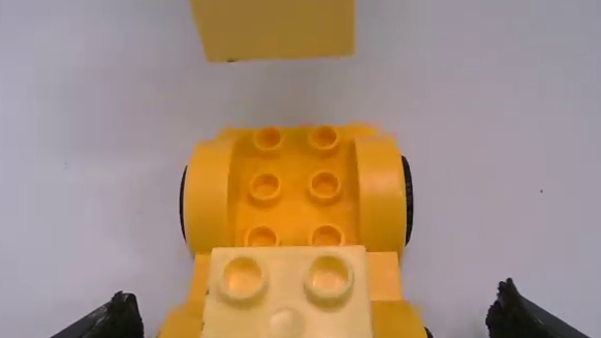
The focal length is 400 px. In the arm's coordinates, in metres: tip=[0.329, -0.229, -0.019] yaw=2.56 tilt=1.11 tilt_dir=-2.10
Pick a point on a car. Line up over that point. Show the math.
Car: pixel (293, 176)
Spot straight below the gripper: (309, 315)
Gap right in the image ~ -0.003 m
Gap up in the image ~ 0.036 m
Image right, in the arm's axes = (cos(yaw), sin(yaw)) = (cos(2.56), sin(2.56)) = (-0.836, 0.549)
Image up, in the arm's axes = (-sin(yaw), cos(yaw)) = (-0.549, -0.836)
Move = gap right * image right + gap up * image up = -0.003 * (-0.836, 0.549) + 0.036 * (-0.549, -0.836) = (-0.017, -0.032) m
New position = tip + move = (0.329, -0.229) + (-0.017, -0.032) = (0.312, -0.261) m
Length of the move = sqrt((-0.017)**2 + (-0.032)**2) = 0.036 m
Lined up before moving (within 0.02 m)? 0.036 >= 0.02, so no
